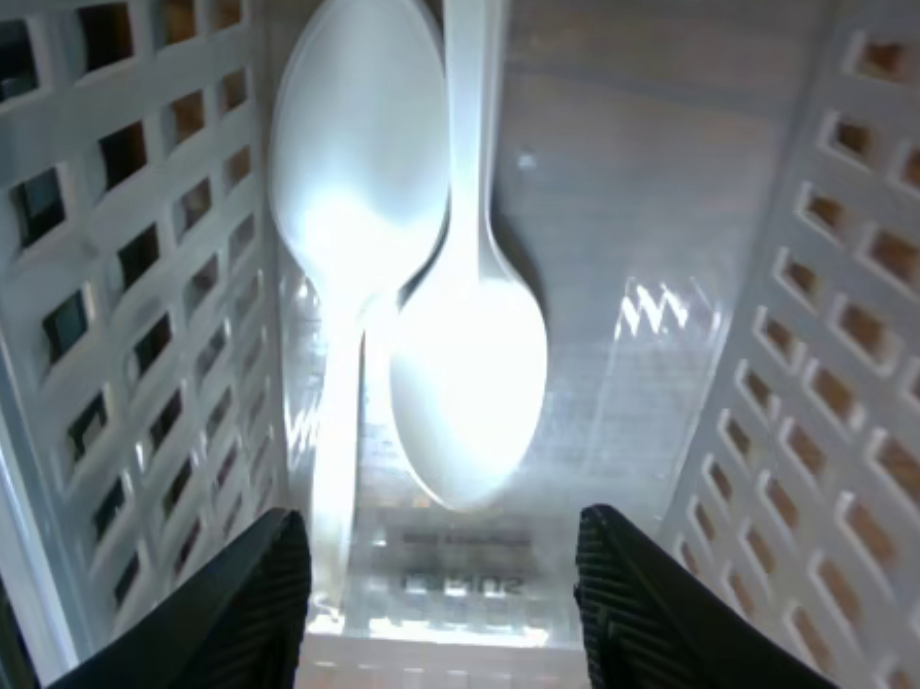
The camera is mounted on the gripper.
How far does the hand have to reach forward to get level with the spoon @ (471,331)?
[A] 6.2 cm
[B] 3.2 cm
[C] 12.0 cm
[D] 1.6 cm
A
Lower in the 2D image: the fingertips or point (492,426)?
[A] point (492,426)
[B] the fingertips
B
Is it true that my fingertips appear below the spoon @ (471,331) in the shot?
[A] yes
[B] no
A
